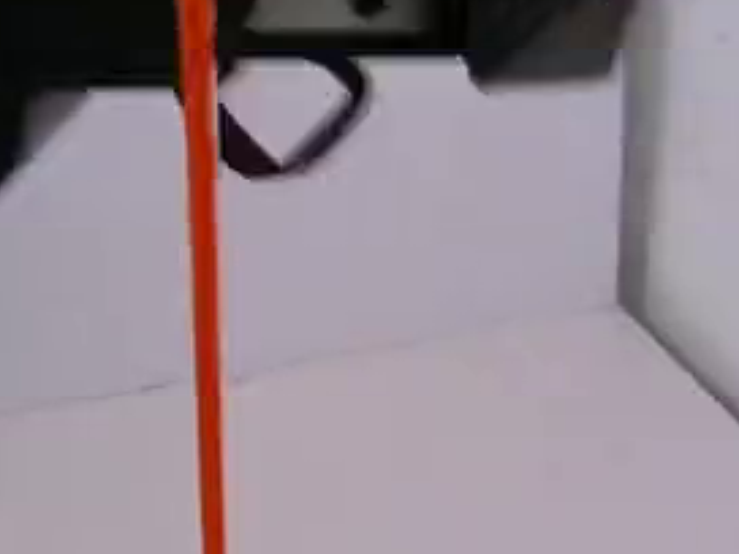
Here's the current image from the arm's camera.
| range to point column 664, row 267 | 978 mm |
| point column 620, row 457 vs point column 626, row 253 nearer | point column 620, row 457 |
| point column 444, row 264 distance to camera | 960 mm |
